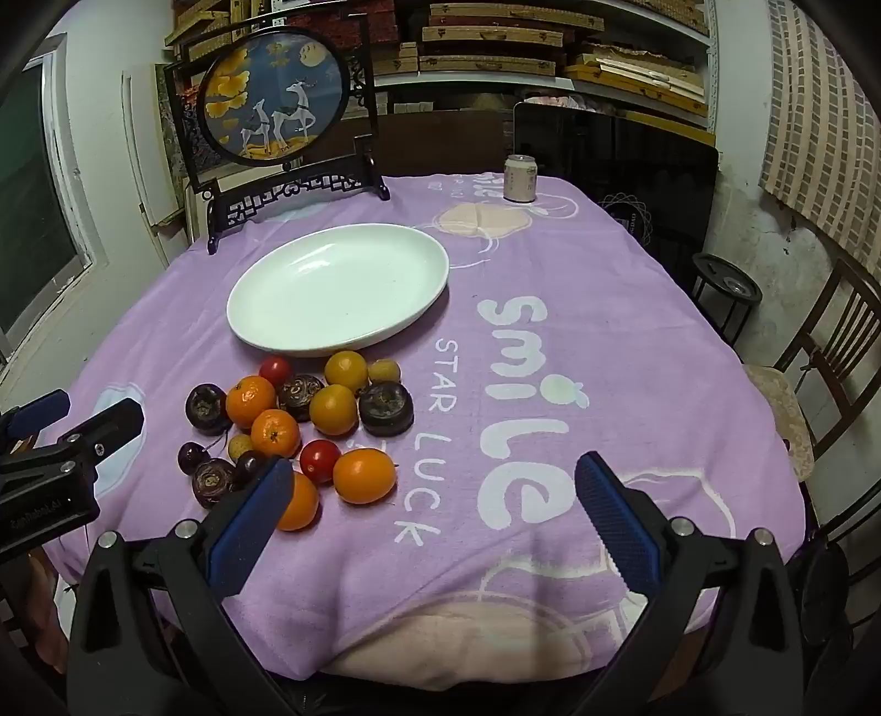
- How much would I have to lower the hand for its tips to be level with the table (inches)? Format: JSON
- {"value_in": 3.7}
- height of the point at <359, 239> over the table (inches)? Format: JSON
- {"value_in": 0.9}
